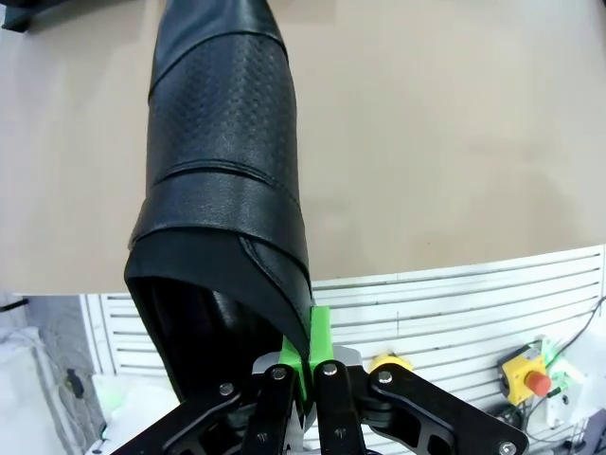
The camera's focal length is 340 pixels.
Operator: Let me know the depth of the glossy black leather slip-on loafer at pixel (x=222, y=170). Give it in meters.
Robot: 0.120 m
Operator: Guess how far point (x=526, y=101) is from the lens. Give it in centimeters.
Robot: 36.9 cm
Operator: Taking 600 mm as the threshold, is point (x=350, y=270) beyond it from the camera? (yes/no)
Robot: No
